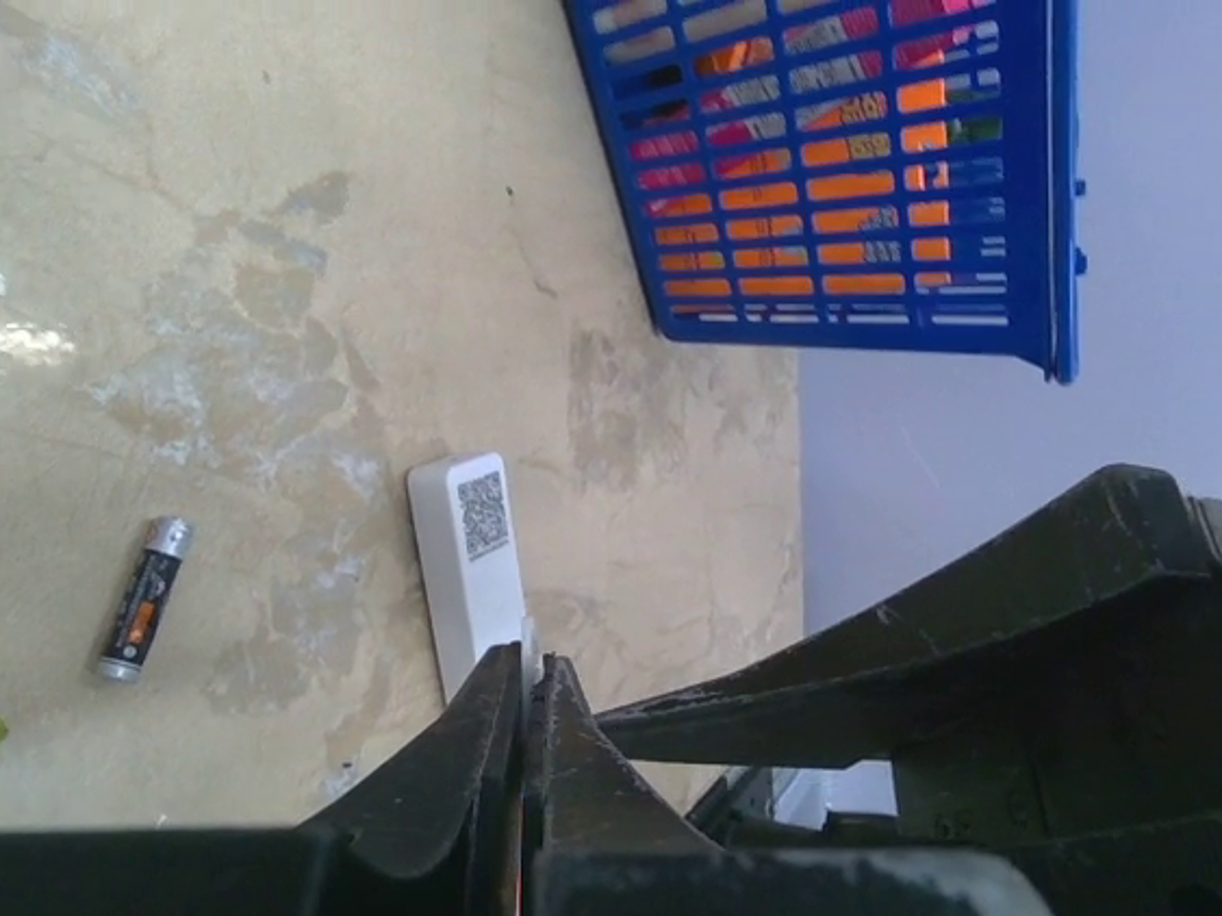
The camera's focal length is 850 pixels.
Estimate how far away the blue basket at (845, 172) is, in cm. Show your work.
Physical span ≈ 20.7 cm
Edges: (619, 191), (1079, 191)
Span in the image = 1079 − 619 = 460 px
Depth = focal length × physical span / span in the image = 850 × 20.7 / 460 = 38.2 cm
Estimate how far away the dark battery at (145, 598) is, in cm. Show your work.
Physical span ≈ 4.2 cm
Edges: (114, 679), (177, 519)
Span in the image = √((177 − 114)² + (679 − 519)²) = 172 px
Depth = focal length × physical span / span in the image = 850 × 4.2 / 172 = 20.8 cm
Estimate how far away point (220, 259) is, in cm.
23.6
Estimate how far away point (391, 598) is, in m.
0.299
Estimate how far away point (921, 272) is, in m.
0.383
